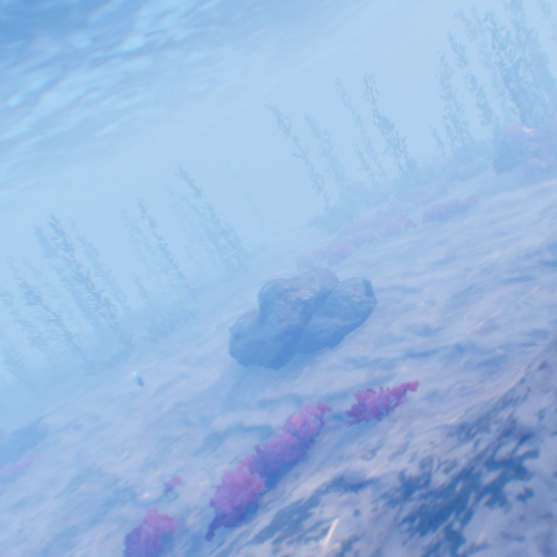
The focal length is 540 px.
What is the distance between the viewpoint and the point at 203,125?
67.2m

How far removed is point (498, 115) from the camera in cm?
4733

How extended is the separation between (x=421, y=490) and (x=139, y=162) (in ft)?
234

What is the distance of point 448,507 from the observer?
4931 mm

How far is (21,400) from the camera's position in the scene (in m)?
35.5

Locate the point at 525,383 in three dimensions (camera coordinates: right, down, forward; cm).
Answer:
(252, 108, 512)

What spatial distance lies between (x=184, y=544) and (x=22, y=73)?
63.9 feet

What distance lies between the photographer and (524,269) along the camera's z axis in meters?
12.3

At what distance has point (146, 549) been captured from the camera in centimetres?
1113

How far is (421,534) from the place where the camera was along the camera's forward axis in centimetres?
508

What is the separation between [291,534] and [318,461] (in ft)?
10.9

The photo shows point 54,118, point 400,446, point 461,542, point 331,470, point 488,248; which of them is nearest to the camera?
point 461,542

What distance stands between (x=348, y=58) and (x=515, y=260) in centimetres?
6540

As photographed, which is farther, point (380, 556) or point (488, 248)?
point (488, 248)

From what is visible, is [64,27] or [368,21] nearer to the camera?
[64,27]

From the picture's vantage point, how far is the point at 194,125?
6345cm

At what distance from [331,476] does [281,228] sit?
42519mm

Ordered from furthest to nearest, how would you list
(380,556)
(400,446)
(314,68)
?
(314,68)
(400,446)
(380,556)

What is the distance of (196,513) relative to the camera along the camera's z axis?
11.8 meters

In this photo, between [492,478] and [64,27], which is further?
[64,27]

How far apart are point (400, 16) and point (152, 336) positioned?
45.3 meters

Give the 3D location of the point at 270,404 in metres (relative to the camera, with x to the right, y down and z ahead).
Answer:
(-0.11, 3.47, 14.96)

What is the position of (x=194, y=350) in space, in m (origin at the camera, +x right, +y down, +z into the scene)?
(-3.49, 3.23, 24.93)
